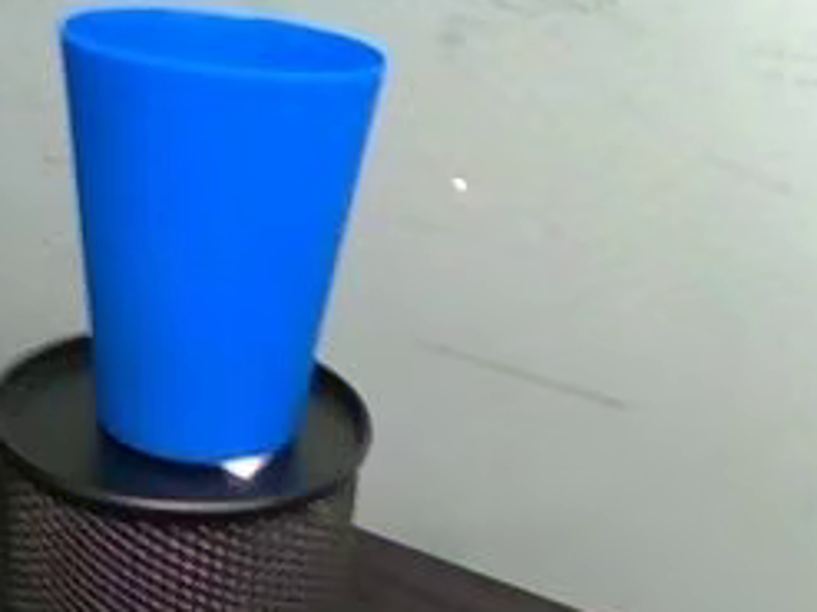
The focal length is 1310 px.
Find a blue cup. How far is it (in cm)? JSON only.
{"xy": [216, 124], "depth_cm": 22.7}
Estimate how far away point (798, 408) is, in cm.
61.8
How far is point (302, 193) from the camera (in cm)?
23.9
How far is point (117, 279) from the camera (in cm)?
25.0
